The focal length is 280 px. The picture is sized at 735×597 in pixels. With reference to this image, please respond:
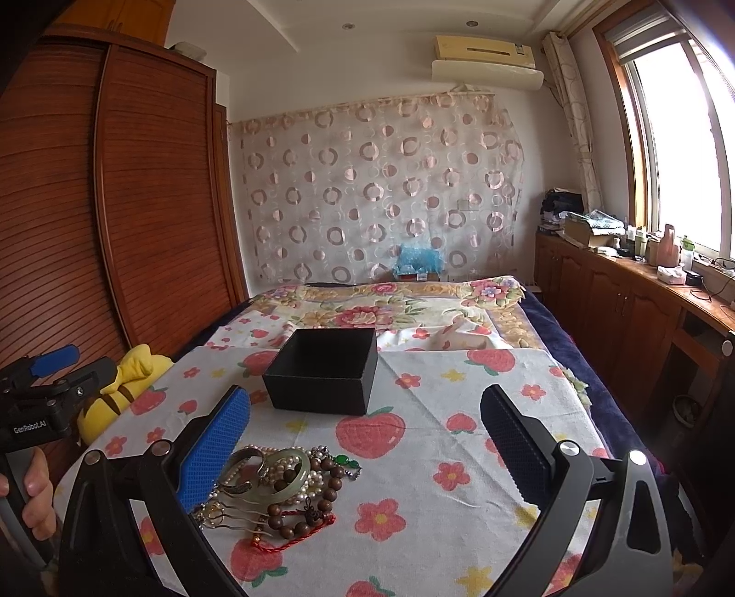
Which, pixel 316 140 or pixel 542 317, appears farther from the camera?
pixel 316 140

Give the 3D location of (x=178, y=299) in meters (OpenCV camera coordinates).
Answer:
(-0.806, -0.044, 1.029)

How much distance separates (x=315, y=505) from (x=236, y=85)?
291.4 centimetres

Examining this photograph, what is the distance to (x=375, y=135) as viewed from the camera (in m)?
1.870

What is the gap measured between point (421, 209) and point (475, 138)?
0.734 meters

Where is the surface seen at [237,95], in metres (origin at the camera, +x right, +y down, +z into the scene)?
(-1.153, -1.918, 1.796)

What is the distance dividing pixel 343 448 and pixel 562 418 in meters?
0.267

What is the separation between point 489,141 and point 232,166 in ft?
7.014

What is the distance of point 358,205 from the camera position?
6.892 feet

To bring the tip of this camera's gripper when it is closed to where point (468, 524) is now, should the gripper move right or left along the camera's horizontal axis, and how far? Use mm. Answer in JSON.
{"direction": "right", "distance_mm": 88}

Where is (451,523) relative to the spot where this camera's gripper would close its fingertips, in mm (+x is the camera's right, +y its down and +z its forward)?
(73, 150, 57)

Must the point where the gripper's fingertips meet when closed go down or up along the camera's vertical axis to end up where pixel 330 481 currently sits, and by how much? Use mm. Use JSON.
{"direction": "down", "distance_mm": 129}

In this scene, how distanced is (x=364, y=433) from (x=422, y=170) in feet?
6.772

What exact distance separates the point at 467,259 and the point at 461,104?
4.164 feet

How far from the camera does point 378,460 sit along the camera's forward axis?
267 mm

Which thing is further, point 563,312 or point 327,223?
point 327,223

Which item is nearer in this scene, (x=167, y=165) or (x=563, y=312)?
(x=167, y=165)

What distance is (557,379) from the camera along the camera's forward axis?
0.334 m

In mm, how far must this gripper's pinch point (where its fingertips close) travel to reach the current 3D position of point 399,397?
248

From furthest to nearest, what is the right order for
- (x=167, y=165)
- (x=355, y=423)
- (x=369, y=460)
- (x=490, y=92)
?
(x=490, y=92)
(x=167, y=165)
(x=355, y=423)
(x=369, y=460)

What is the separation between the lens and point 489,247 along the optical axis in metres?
2.045

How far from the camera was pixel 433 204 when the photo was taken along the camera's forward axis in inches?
79.95

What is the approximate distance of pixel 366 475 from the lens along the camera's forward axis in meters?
0.251

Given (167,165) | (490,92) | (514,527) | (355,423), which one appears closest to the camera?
(514,527)

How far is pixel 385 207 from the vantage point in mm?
2087

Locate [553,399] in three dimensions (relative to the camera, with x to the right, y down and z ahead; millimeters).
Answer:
(247, 119, 301)

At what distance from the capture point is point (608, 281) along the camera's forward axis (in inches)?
42.63
